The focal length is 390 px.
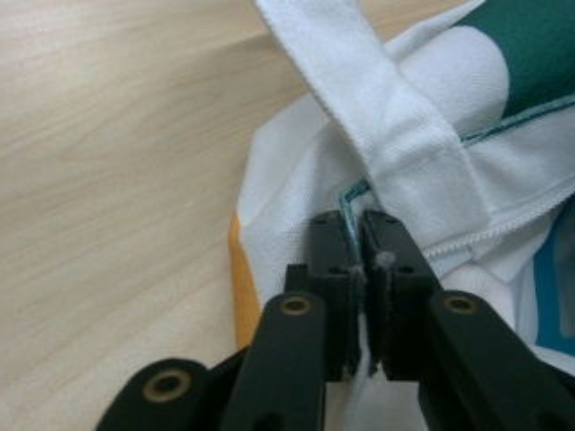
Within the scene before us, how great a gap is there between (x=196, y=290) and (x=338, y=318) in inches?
2.52

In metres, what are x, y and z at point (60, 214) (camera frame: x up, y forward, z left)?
(0.000, 0.131, 0.073)

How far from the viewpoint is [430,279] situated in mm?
70

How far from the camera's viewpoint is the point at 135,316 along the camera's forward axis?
12.1cm

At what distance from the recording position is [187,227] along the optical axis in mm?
135

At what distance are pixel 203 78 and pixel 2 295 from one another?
10.1cm

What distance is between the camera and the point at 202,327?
0.400ft

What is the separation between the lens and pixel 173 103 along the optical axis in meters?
0.15

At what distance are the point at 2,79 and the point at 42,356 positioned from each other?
99 millimetres

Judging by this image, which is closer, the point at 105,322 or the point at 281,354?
the point at 281,354

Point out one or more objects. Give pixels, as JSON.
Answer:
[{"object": "white strap", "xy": [381, 117]}]

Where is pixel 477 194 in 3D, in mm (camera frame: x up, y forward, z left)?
(5, 96, -49)

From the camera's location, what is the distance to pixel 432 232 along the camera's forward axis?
100 mm

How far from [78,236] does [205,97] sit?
69mm

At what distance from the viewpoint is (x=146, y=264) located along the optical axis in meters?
0.13

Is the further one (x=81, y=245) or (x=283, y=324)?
(x=81, y=245)

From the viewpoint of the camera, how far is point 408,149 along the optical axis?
0.09 metres

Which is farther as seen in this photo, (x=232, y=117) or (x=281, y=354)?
(x=232, y=117)
